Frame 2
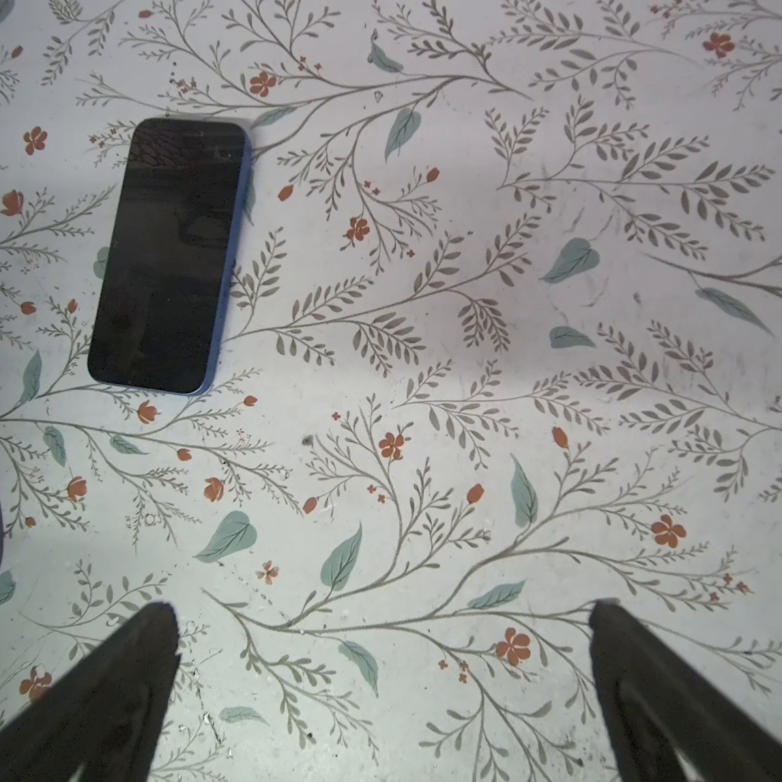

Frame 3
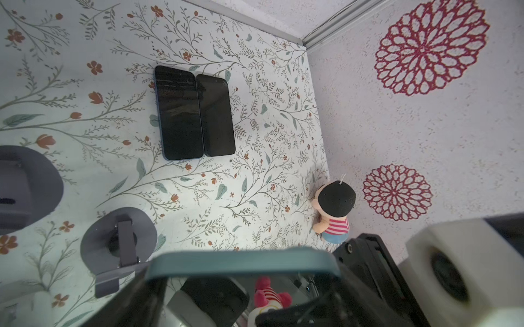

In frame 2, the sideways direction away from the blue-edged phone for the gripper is right.
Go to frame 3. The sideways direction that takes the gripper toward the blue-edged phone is left.
